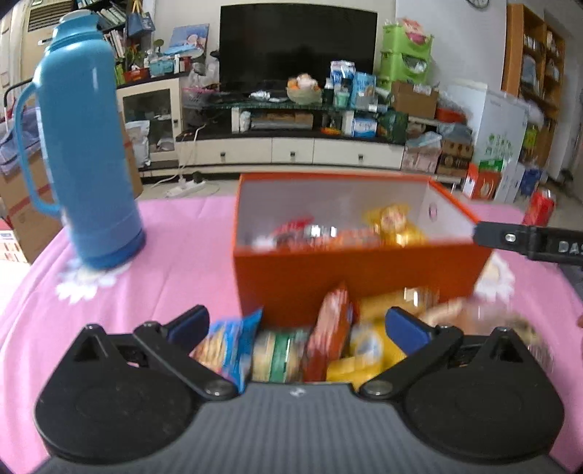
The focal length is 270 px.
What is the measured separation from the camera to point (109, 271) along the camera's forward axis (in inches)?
12.78

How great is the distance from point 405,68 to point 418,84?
21.7 centimetres

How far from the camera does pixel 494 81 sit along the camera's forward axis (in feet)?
5.58

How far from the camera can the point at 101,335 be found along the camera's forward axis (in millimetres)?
73

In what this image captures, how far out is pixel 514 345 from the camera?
6.9cm

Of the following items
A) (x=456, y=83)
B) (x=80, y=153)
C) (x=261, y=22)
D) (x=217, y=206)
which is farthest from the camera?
(x=456, y=83)

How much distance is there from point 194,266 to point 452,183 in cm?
192.4

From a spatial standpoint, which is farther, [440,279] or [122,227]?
[122,227]

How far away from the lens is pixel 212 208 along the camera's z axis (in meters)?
0.48

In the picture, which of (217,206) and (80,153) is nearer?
(80,153)

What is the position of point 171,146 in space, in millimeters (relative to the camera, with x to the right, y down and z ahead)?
(-843, -621, 1542)

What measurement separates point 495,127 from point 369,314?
1.99 metres

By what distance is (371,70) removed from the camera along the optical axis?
1.51m

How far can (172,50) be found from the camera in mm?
1432

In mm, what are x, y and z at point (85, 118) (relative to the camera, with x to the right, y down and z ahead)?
(-271, -155, 231)

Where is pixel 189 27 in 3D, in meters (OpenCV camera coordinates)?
(-0.868, -1.670, 1.471)

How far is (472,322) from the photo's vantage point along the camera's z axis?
0.22 metres

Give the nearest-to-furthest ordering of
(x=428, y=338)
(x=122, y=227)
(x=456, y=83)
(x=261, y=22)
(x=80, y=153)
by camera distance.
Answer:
(x=428, y=338)
(x=80, y=153)
(x=122, y=227)
(x=261, y=22)
(x=456, y=83)

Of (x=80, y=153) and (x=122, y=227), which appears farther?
(x=122, y=227)

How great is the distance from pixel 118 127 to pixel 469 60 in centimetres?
260.0

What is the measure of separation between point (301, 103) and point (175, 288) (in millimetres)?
1453

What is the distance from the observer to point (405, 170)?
1618 millimetres

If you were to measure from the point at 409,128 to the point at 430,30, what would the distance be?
1.06 meters
